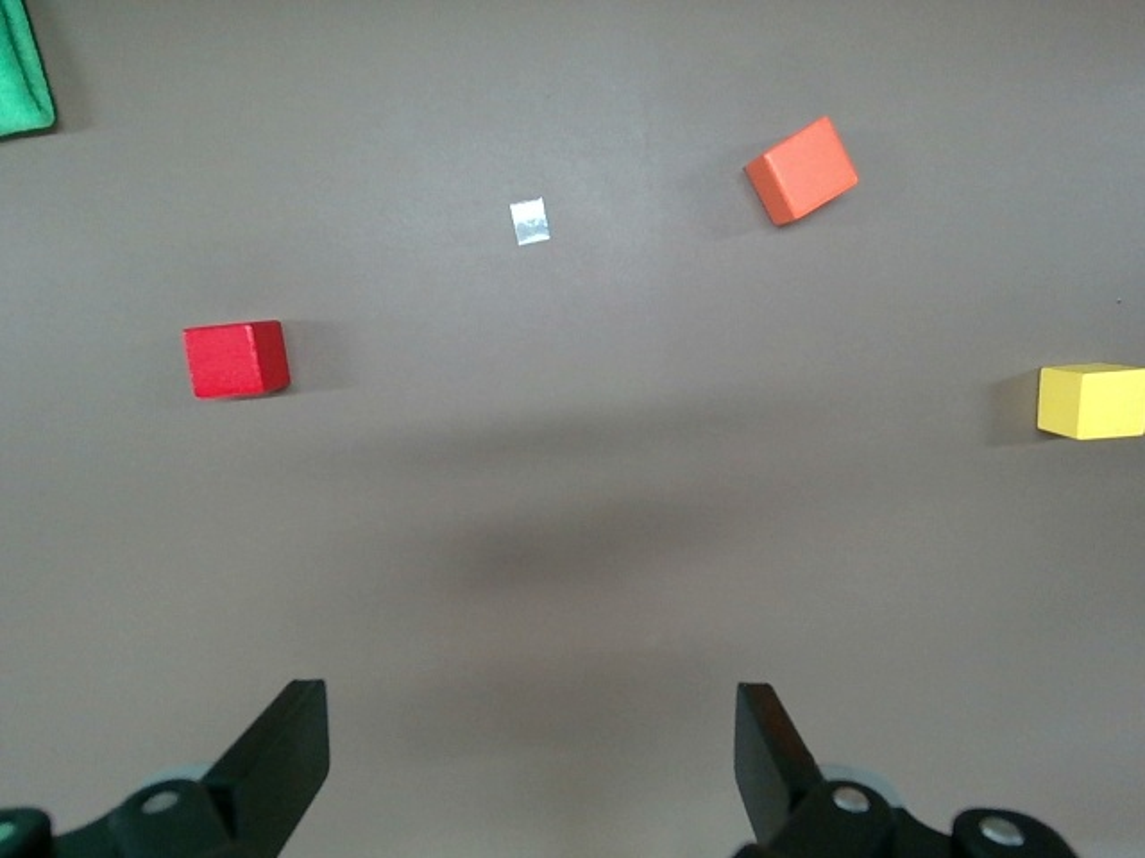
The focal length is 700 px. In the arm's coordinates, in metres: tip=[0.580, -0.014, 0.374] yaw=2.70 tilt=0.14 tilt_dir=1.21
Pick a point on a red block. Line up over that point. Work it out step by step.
Red block: pixel (237, 358)
Where the gripper would land: (558, 408)
Gap right in the picture: about -0.221 m
Gap up in the picture: about 0.049 m
Picture right, in the arm's axes = (cos(yaw), sin(yaw)) = (cos(2.70), sin(2.70)) = (-0.904, 0.427)
Picture up, in the arm's axes = (-sin(yaw), cos(yaw)) = (-0.427, -0.904)
Move = gap right * picture right + gap up * picture up = -0.221 * (-0.904, 0.427) + 0.049 * (-0.427, -0.904) = (0.179, -0.139) m
Goal = tip + move = (0.580, -0.014) + (0.179, -0.139) = (0.759, -0.153) m
Distance to move = sqrt(0.179^2 + (-0.139)^2) = 0.227 m
Already lined up (within 0.02 m)? 0.227 >= 0.02, so no
